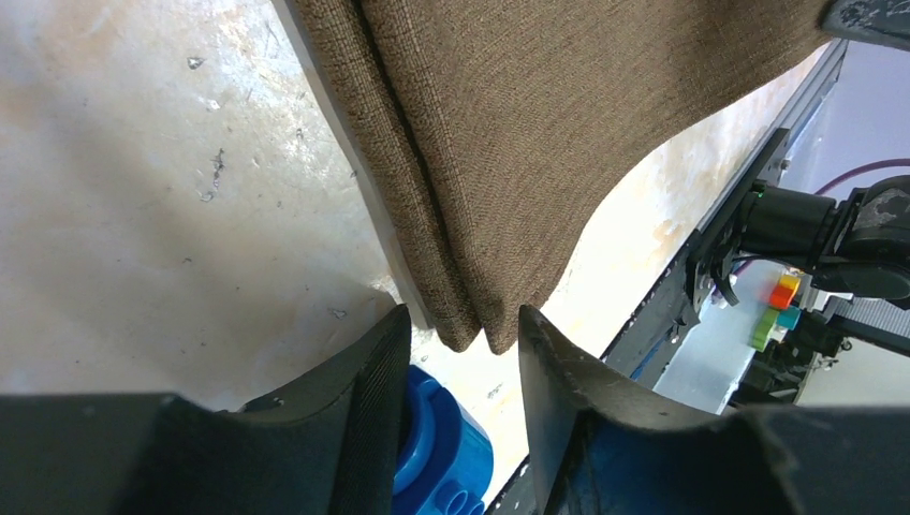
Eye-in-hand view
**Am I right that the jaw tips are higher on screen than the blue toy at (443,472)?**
yes

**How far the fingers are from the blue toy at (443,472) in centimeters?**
about 4.7 centimeters

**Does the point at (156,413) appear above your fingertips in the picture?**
no

